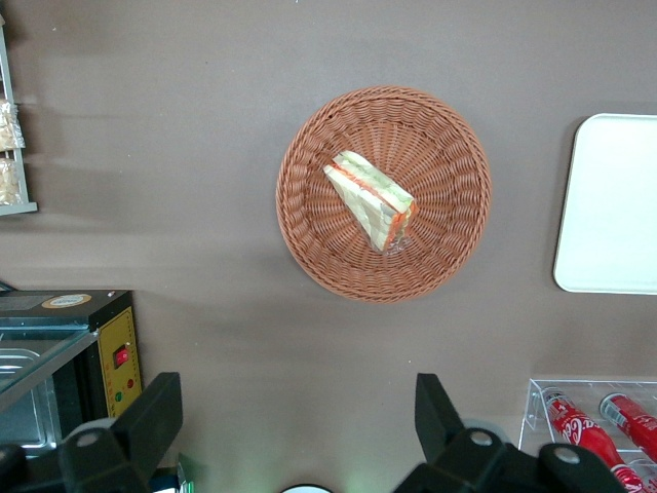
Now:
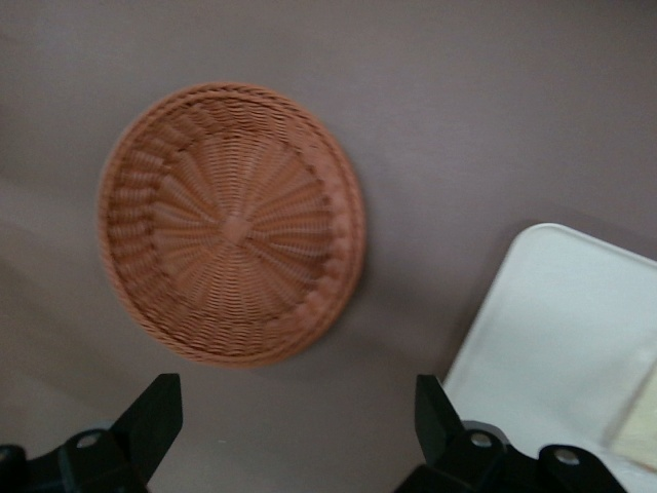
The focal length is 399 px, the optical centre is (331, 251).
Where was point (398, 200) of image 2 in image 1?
[489, 135]
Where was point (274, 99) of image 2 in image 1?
[397, 91]
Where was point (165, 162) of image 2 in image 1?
[309, 168]
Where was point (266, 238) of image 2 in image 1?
hidden
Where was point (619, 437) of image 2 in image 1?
out of view
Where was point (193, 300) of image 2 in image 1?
[362, 264]
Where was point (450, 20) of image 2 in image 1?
out of view
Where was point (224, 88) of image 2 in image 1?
[356, 95]
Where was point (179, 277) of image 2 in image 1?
[345, 252]
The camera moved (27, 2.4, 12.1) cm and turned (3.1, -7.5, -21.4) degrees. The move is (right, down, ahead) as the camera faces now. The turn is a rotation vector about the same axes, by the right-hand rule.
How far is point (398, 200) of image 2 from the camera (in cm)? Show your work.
Match in image 1: (489, 135)
Lens distortion: small
Without the rotation = (489, 135) rotated by (-3.1, 7.5, 21.4) degrees = (580, 229)
Shift in x = 580 - 398 = 182 px
Pixels from centre = 580 - 331 = 249 px
Depth = (focal length × move right - pixels from centre × move ahead) / shift = (399 × 27 - 249 × 12.1) / 182 = (10773 - 3012.9) / 182 = 7760.1 / 182 = 42.6 cm
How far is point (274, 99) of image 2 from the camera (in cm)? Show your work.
Match in image 1: (397, 91)
Lens distortion: small
Without the rotation = (397, 91) rotated by (-3.1, 7.5, 21.4) degrees = (501, 155)
Shift in x = 501 - 274 = 227 px
Pixels from centre = 501 - 331 = 170 px
Depth = (focal length × move right - pixels from centre × move ahead) / shift = (399 × 27 - 170 × 12.1) / 227 = (10773 - 2057) / 227 = 8716 / 227 = 38.4 cm
